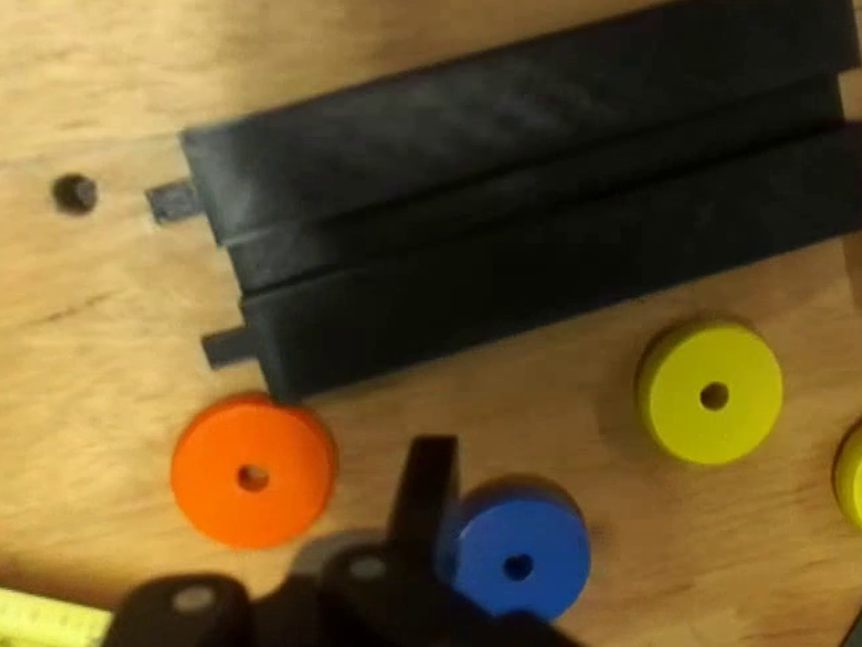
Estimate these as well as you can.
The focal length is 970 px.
What's the straight distance from the blue disc at (514, 542) over to the orange disc at (254, 449)?
(A) 45 mm
(B) 30 mm
(C) 67 mm

(C) 67 mm

What gripper opening do I need for the orange disc at (254, 449)?
(A) 18 mm
(B) 36 mm

(B) 36 mm

How far is the orange disc at (254, 449) from me, looking through this camera?
(A) 226 mm
(B) 112 mm
(C) 455 mm

(A) 226 mm

